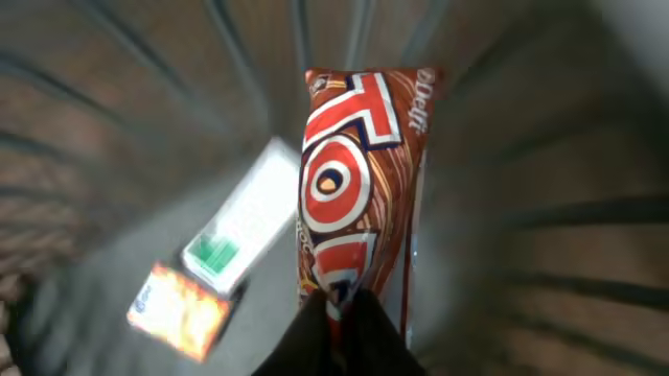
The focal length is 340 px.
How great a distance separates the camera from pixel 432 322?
0.957ft

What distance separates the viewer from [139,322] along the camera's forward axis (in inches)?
11.28

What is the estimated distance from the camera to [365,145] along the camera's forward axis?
0.307ft

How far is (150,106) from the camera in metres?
0.184

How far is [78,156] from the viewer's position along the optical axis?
0.617 ft

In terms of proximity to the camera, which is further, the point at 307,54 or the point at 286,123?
the point at 286,123

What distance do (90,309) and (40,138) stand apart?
0.690 ft

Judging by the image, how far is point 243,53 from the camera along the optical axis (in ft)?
0.625

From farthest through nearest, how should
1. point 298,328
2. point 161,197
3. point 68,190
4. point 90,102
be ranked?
point 161,197, point 68,190, point 90,102, point 298,328

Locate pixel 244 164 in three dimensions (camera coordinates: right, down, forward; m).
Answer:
(-0.086, -0.022, 0.313)

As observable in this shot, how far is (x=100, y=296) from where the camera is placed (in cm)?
30.4

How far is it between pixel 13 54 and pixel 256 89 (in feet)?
0.407

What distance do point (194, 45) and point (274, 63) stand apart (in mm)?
58

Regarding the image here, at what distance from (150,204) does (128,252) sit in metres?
0.053

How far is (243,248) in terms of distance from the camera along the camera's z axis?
1.000ft

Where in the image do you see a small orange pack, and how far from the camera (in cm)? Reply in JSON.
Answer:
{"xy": [178, 305], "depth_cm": 28.3}

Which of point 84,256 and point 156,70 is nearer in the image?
point 156,70

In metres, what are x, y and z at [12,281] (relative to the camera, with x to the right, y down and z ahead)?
(-0.267, 0.076, 0.275)
